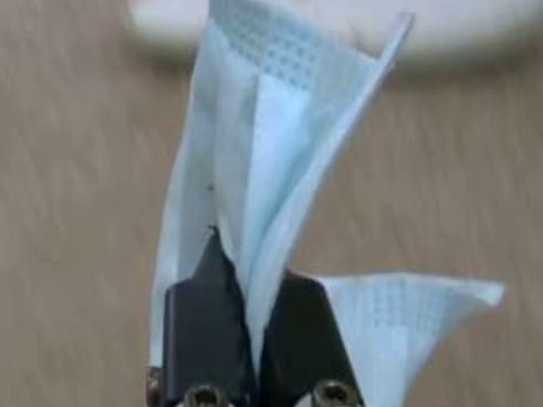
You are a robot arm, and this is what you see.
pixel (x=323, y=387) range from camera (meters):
0.092
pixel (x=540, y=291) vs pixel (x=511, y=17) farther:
pixel (x=511, y=17)
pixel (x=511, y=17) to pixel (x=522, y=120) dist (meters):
0.049
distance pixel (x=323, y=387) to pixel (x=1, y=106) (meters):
0.362
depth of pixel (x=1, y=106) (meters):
0.378
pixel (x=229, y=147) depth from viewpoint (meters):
0.121
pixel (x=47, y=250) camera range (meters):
0.273
